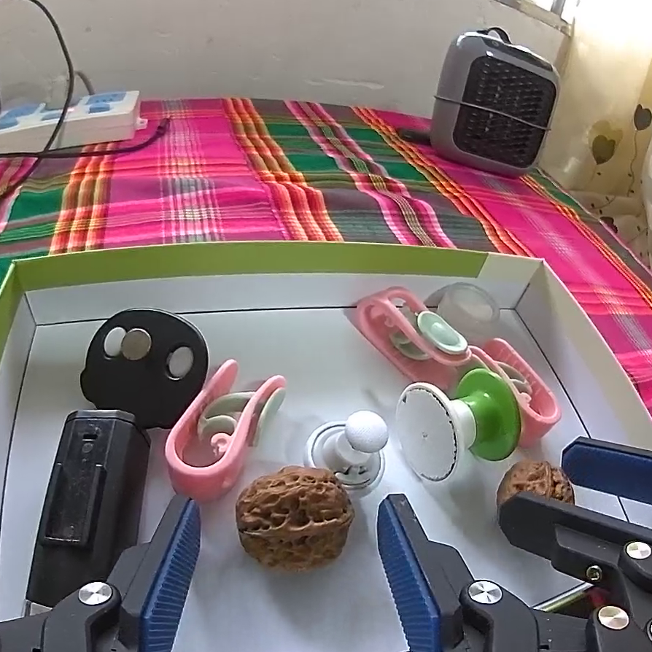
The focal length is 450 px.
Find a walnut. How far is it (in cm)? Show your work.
Pixel: (294, 521)
Opposite edges: (235, 518), (353, 518)
Span in pixels = 353 − 235 = 118 px
Real span ≈ 3.1 cm
Distance from the camera = focal length × real span ÷ span in pixels = 450 × 3.1 ÷ 118 = 11.8 cm
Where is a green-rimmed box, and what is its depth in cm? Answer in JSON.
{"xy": [214, 254], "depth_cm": 16.4}
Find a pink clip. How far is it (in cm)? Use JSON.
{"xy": [214, 440], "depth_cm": 13.1}
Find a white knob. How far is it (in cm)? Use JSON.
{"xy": [356, 440], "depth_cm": 12.1}
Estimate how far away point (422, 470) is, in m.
0.145
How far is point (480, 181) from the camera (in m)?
0.345
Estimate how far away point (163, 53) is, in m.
0.399
